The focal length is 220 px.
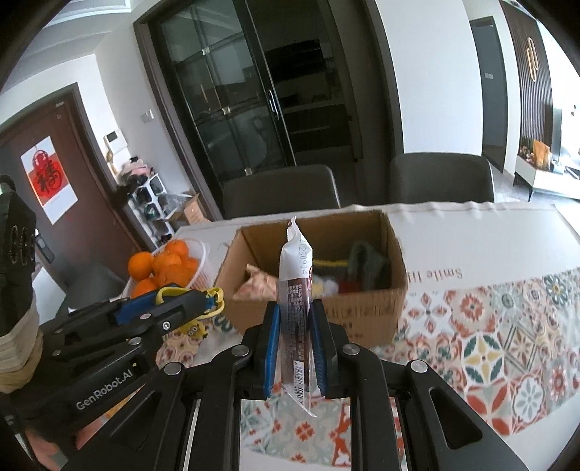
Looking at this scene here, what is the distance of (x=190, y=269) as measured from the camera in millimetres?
440

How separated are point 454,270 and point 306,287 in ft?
1.30

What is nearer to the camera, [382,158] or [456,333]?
[456,333]

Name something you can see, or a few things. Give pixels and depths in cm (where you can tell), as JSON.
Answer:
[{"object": "table", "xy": [489, 250]}, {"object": "packet", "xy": [295, 286], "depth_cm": 11.4}]

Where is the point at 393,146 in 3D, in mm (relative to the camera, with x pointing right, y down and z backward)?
(622, -641, -1185)

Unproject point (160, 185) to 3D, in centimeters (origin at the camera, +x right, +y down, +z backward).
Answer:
(-113.8, -54.5, -160.7)

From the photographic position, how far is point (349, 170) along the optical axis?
2343mm

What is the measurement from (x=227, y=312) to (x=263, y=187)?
46.3cm

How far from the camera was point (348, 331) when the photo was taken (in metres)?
0.27

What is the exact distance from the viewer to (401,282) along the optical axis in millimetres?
226

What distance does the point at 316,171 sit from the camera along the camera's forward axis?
594 millimetres

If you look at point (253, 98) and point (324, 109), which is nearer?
point (253, 98)

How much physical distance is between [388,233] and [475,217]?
38.6 cm

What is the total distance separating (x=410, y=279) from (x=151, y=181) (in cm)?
189.7

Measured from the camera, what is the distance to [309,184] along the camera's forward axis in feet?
2.01

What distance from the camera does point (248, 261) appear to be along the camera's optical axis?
37.9cm

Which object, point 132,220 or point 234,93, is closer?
point 234,93

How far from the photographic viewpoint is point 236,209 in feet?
2.31
